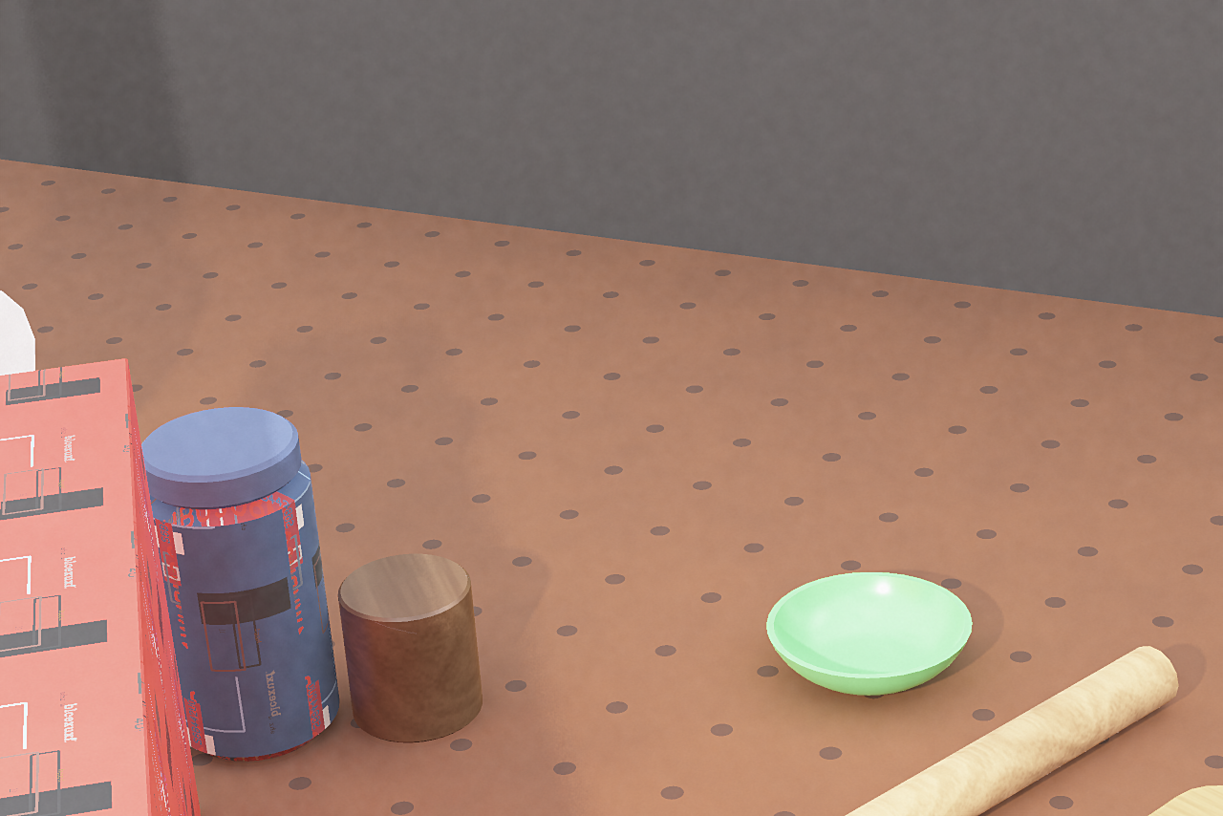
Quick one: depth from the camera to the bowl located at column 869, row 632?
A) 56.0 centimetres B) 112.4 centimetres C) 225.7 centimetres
B)
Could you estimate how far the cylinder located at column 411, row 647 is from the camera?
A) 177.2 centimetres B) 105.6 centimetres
B)
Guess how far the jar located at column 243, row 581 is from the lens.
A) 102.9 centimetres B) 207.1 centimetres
A)
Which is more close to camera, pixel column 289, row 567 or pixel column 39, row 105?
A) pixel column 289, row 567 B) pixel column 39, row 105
A)
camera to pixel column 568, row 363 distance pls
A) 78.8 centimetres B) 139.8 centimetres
B)
